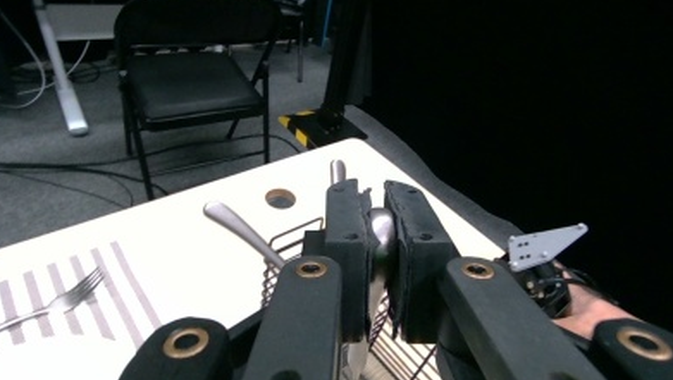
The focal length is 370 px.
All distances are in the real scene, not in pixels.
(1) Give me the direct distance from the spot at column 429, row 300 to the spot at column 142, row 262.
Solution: 47.7cm
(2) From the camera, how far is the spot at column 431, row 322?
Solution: 8.2cm
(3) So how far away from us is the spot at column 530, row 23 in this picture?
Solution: 112.4cm
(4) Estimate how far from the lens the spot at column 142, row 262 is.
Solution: 47.1cm
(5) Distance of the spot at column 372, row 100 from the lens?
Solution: 185.3cm
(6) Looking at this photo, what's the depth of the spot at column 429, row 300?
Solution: 8.1cm
